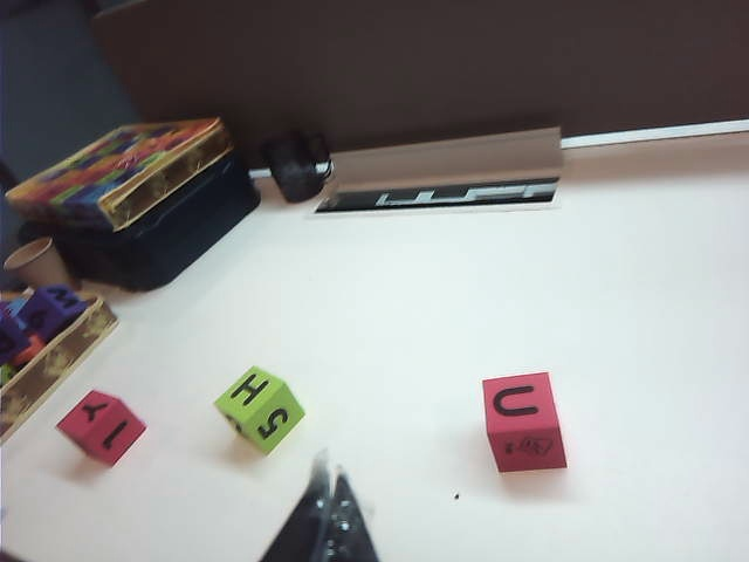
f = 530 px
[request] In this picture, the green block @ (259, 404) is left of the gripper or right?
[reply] left
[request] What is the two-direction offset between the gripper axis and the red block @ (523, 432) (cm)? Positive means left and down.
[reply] [-10.5, 20.6]
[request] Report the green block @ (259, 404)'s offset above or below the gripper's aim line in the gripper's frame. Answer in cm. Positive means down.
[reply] 26.1
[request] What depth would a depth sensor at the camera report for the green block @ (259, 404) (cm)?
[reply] 47.5
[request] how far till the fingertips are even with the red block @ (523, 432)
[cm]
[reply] 20.3
